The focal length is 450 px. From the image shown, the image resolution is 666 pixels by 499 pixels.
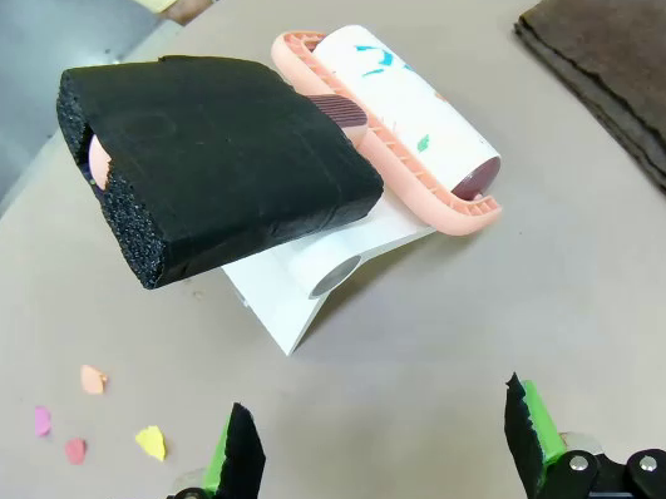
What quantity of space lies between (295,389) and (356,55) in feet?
0.568

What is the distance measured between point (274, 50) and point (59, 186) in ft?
0.686

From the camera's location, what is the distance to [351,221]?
0.520 ft

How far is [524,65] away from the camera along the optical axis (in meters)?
0.244

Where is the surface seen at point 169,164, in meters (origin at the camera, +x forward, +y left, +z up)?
(0.109, 0.041, 0.022)

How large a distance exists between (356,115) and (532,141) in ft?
0.383

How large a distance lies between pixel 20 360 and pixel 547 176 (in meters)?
0.381

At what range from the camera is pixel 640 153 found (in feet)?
0.703

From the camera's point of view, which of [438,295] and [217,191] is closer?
[217,191]

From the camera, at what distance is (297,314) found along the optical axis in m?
0.210

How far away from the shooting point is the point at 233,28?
0.292 metres

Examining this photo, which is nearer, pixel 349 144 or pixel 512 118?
pixel 349 144

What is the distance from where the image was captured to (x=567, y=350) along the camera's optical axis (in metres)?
0.211

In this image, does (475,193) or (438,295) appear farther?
(438,295)

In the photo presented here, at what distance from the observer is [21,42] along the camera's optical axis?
34.33 inches

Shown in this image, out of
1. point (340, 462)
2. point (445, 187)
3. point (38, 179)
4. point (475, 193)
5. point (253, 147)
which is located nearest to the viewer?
point (253, 147)

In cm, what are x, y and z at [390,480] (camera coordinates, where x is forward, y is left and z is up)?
(21.7, -2.9, -12.2)

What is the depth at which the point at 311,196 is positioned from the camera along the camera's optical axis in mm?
129

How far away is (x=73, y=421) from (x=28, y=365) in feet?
0.200

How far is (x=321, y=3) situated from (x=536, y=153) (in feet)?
0.571

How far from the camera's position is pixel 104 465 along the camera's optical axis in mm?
252

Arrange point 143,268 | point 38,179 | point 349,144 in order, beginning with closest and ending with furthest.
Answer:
point 143,268, point 349,144, point 38,179

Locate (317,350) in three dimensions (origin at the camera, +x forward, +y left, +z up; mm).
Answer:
(238, 8, -54)
